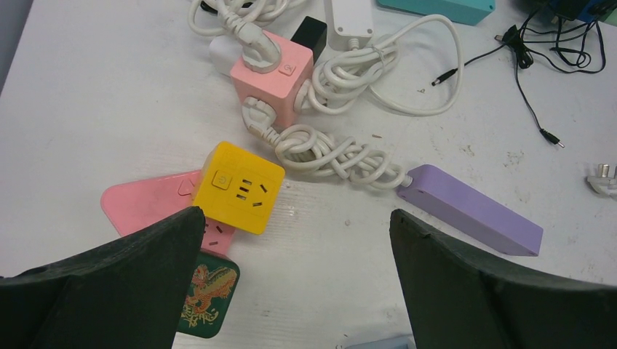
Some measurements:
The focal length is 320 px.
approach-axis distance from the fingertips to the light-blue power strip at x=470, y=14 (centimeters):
36.0
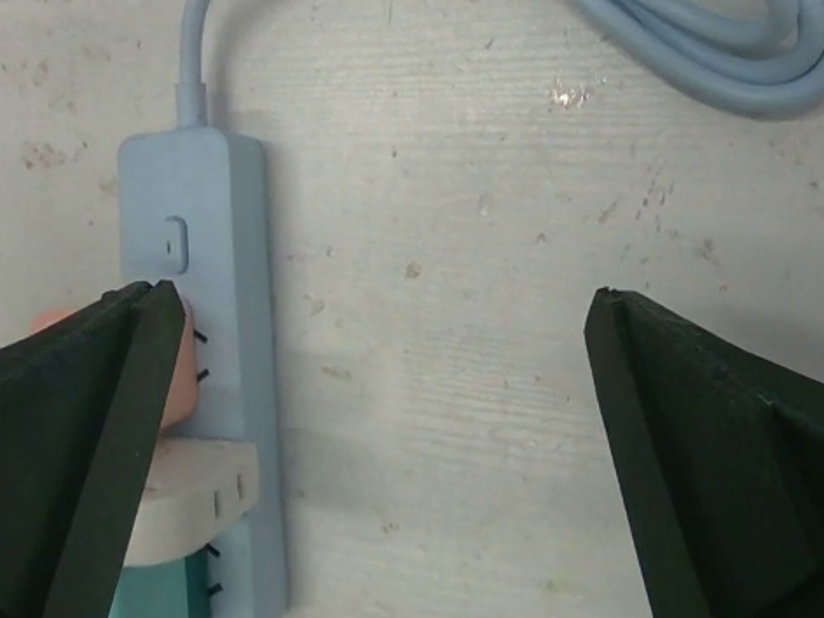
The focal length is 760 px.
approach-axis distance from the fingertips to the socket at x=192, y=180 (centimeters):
8.3
